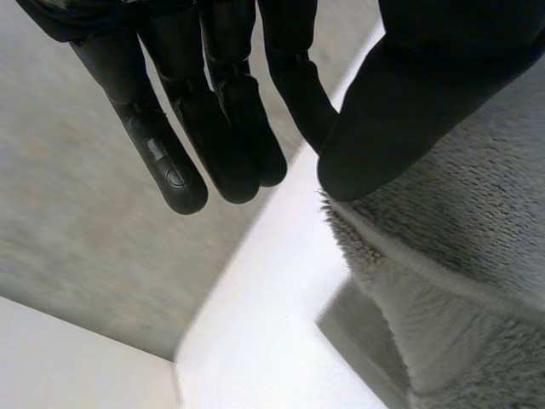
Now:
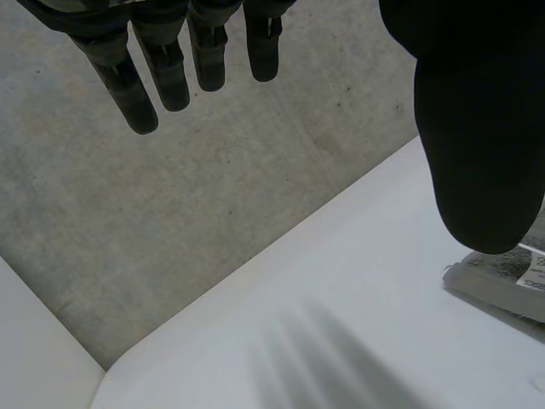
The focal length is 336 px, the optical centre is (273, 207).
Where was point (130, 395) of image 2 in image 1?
[209, 369]
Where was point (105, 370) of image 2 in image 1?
[170, 360]
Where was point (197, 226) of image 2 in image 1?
[195, 223]
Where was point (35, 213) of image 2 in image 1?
[57, 268]
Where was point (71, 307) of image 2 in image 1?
[122, 327]
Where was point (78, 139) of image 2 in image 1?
[63, 192]
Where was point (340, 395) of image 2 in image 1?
[363, 312]
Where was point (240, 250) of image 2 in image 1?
[237, 228]
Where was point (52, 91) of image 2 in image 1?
[19, 160]
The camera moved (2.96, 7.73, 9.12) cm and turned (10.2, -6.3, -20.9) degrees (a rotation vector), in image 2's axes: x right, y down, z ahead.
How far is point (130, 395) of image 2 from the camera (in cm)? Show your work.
Match in image 1: (209, 369)
Lens distortion: small
Corrected for the turn = (209, 369) rotated by (-10.2, 6.3, 20.9) degrees = (173, 413)
Shift in x = 173 − 130 = 43 px
Pixels from centre = 173 − 273 = -100 px
Depth = (focal length × move right − pixels from centre × move ahead) / shift = (336 × 2.96 − (-100) × 9.12) / 43 = (994.56 − (-912)) / 43 = 1906.56 / 43 = 44.3 cm
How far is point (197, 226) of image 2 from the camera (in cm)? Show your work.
Match in image 1: (195, 223)
Lens distortion: small
Corrected for the turn = (195, 223) rotated by (-10.2, 6.3, 20.9) degrees = (220, 259)
Shift in y = 259 − 226 = 33 px
Pixels from centre = 259 − 207 = 52 px
Depth = (focal length × move down − pixels from centre × move ahead) / shift = (336 × 7.73 − 52 × 9.12) / 33 = (2597.28 − 474.24) / 33 = 2123.04 / 33 = 64.3 cm
